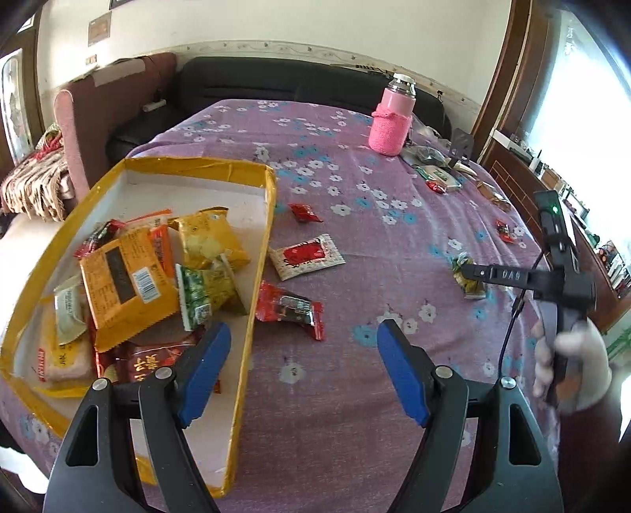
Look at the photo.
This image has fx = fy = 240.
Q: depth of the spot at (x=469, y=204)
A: Somewhere near 39.7 cm.
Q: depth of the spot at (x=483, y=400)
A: Somewhere near 5.3 cm.
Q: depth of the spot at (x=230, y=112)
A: Somewhere near 51.2 cm.
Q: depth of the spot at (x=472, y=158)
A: Somewhere near 129.8 cm.
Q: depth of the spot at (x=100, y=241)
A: Somewhere near 17.1 cm.
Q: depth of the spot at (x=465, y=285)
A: Somewhere near 25.3 cm.
